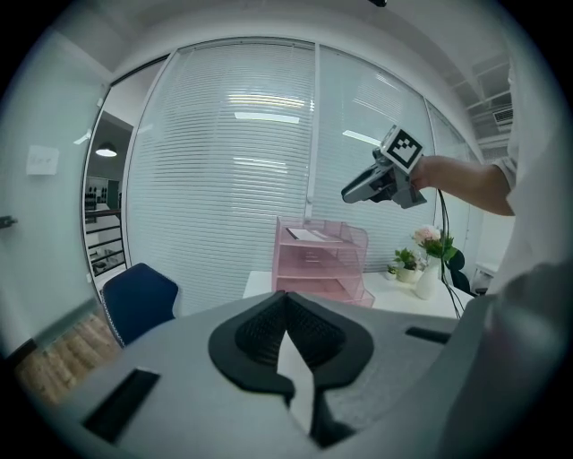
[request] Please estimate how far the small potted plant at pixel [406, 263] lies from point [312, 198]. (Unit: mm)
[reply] Straight line: 639 mm.
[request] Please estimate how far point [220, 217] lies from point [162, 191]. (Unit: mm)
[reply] Straight line: 378 mm.
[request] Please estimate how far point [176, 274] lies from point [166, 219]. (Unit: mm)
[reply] Straight line: 313 mm.
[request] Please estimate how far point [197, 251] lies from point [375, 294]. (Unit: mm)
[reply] Straight line: 881 mm.
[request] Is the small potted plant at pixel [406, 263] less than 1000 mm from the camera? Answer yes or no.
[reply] yes
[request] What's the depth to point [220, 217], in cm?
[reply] Close to 61.3 cm.
